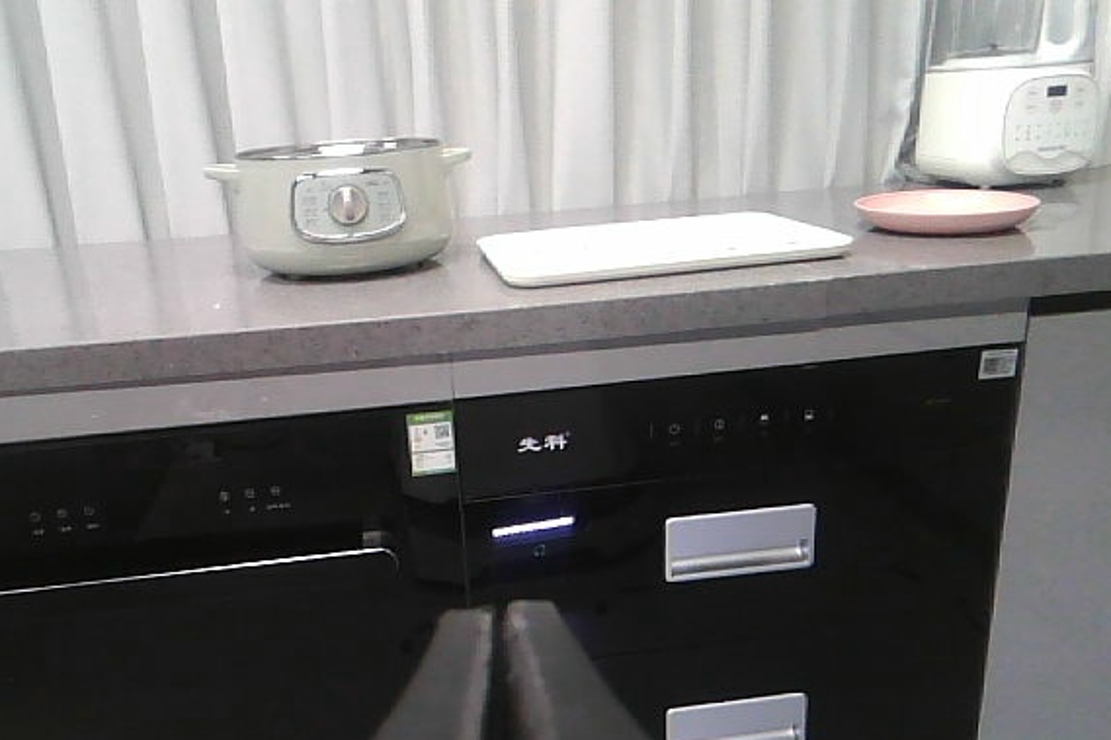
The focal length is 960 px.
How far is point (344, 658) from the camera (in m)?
1.01
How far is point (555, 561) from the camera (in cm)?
100.7
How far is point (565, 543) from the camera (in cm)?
100.2
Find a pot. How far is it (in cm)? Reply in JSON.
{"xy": [342, 205], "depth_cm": 100.5}
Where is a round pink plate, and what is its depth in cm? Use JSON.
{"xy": [918, 209], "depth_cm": 116.5}
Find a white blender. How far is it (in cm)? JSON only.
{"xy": [1010, 96], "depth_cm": 131.3}
